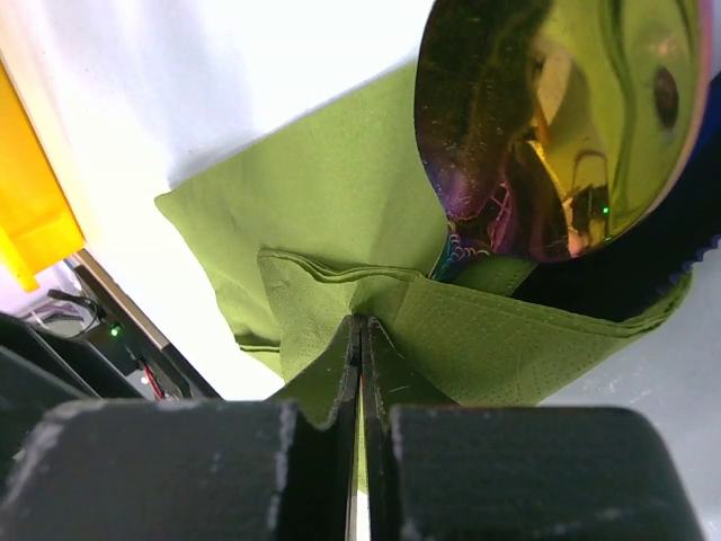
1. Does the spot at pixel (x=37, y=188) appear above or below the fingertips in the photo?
The spot at pixel (x=37, y=188) appears above the fingertips in the photo.
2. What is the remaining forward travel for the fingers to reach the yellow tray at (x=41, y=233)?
18.4 cm in the pointing direction.
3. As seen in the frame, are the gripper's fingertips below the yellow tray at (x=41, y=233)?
Yes.
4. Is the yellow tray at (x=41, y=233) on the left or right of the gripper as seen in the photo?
Left.
